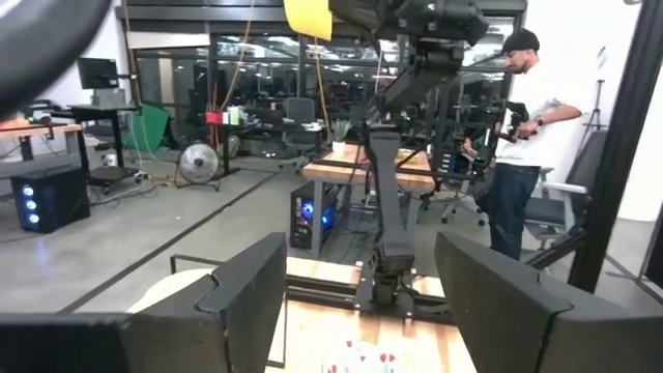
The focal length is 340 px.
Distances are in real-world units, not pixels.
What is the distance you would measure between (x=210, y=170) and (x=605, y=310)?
14.845 feet

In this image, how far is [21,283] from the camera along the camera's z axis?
215.4 cm

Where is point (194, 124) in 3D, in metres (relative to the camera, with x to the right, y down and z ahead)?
(-2.110, -0.986, 5.059)

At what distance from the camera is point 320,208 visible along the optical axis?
7.144 ft

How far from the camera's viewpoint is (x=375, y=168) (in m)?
0.715

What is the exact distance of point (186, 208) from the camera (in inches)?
140.32

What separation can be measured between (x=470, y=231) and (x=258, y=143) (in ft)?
10.726

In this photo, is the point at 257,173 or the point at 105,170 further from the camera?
the point at 257,173

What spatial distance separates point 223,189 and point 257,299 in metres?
4.410

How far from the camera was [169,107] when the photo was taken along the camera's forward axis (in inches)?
198.26

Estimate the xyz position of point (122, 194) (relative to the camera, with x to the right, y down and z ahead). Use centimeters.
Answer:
(-242.4, 4.9, 382.6)

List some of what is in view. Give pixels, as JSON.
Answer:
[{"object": "person", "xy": [518, 124]}]

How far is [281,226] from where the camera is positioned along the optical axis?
127.45 inches

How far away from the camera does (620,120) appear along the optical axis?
0.514m

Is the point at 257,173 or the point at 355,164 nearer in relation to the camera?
the point at 355,164

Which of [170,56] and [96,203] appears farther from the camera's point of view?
[170,56]

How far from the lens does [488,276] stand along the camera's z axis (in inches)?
3.03

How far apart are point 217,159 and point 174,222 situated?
1.323 meters
